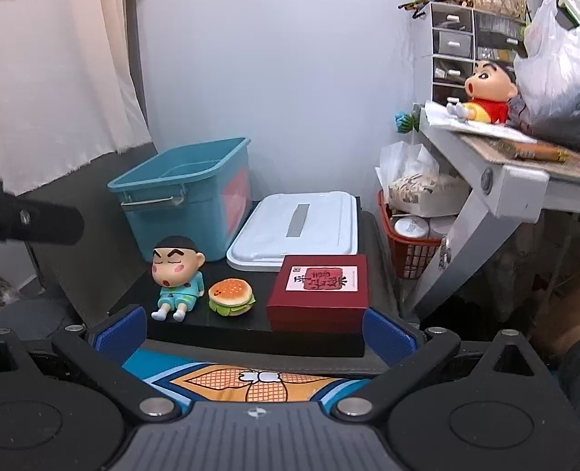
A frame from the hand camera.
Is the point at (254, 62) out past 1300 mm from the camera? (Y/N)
N.

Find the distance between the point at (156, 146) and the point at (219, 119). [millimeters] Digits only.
189

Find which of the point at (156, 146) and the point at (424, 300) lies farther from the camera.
point at (156, 146)

